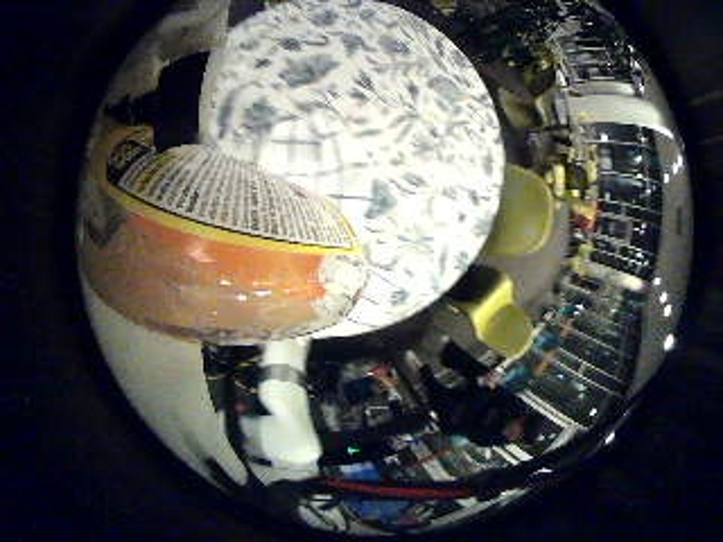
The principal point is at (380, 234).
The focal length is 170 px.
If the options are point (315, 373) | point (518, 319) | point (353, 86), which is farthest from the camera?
point (518, 319)

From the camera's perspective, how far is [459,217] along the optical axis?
1.439 ft

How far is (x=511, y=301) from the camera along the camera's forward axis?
1.34 metres

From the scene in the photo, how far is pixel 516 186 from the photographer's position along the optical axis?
67.3 cm

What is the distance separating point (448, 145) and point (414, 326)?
1.64 meters

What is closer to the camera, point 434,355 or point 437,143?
point 437,143

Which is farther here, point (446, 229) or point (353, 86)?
point (446, 229)

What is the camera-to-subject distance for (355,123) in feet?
1.02

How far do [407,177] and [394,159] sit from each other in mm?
50

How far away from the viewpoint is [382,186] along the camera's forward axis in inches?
13.83

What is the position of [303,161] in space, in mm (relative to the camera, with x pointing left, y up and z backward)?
(126, 101, -240)

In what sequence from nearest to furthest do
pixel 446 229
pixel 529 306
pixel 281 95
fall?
pixel 281 95, pixel 446 229, pixel 529 306

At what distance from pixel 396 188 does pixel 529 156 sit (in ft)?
8.87

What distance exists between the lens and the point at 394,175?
35.6 cm

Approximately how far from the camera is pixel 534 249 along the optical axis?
627mm

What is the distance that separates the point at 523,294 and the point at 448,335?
1.37 meters

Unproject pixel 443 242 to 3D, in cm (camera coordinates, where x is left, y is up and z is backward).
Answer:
(-15.5, -4.3, -43.2)

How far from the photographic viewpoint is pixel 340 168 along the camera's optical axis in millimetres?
256

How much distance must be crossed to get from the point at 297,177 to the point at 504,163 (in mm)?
906

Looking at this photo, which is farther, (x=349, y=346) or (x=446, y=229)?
(x=349, y=346)

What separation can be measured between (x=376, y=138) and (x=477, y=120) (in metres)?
0.34

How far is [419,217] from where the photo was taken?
0.39 m

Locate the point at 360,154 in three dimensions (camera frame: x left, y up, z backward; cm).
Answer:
(3.8, 11.3, -25.5)
